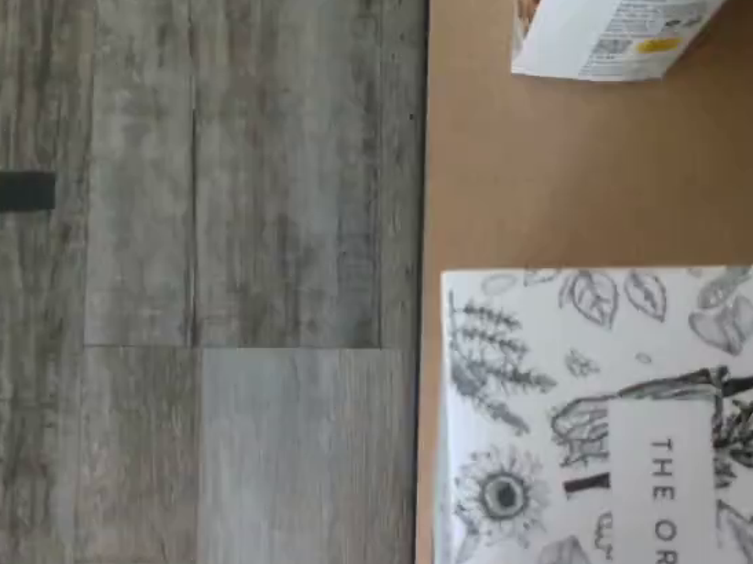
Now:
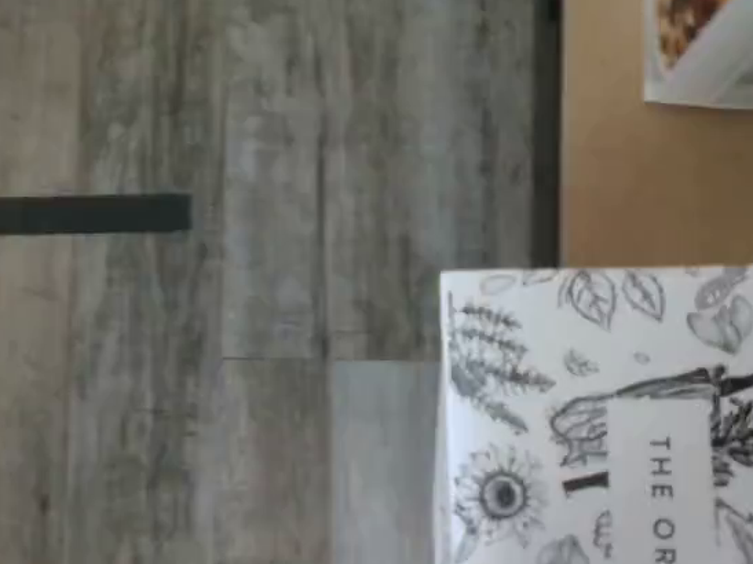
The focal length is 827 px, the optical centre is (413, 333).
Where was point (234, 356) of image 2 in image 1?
[98, 344]
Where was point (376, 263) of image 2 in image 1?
[251, 245]
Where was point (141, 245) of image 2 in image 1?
[1, 226]
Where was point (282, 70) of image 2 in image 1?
[154, 41]
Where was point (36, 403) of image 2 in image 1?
out of view
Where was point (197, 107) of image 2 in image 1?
[63, 80]
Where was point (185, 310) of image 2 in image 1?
[46, 293]
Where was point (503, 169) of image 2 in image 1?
[387, 148]
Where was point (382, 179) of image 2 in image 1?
[258, 157]
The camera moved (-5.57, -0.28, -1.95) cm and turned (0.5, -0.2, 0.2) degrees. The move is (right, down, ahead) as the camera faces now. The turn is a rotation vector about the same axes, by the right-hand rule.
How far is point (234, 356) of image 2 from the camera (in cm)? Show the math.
Match in image 1: (98, 344)
Lens distortion: small
With the camera's turn undone = (98, 344) rotated by (-0.5, 0.2, -0.2) degrees = (101, 352)
Shift in x = 101 − 234 = -133 px
Pixels from centre = 101 − 413 = -312 px
Depth = (focal length × move right − pixels from centre × move ahead) / shift = (827 × (-5.57) − (-312) × (-1.95)) / (-133) = (-4606.39 − 608.4) / (-133) = -5214.79 / (-133) = 39.2 cm
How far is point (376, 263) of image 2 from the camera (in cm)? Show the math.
Match in image 1: (251, 245)
Lens distortion: small
With the camera's turn undone = (251, 245) rotated by (-0.5, 0.2, -0.2) degrees = (254, 253)
Shift in x = 254 − 376 = -122 px
Pixels from centre = 254 − 413 = -159 px
Depth = (focal length × move right − pixels from centre × move ahead) / shift = (827 × (-5.57) − (-159) × (-1.95)) / (-122) = (-4606.39 − 310.05) / (-122) = -4916.44 / (-122) = 40.3 cm
